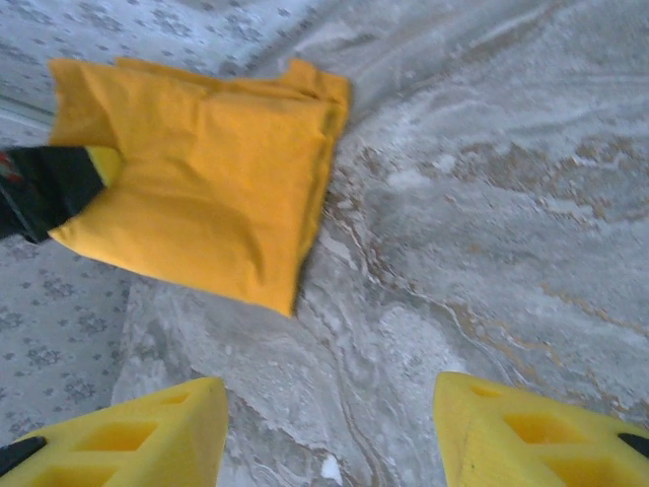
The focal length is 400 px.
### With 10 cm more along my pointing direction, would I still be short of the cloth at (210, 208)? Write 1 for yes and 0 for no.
1

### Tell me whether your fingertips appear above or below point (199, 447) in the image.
above

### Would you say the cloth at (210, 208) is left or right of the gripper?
left

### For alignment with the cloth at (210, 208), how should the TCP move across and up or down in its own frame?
left 10.5 cm, then down 5.2 cm

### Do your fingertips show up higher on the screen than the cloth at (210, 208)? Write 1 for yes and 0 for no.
0

